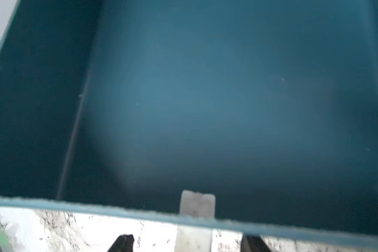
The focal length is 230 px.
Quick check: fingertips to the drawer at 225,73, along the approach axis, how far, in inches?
3 inches
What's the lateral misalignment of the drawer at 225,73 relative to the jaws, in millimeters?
25 millimeters right
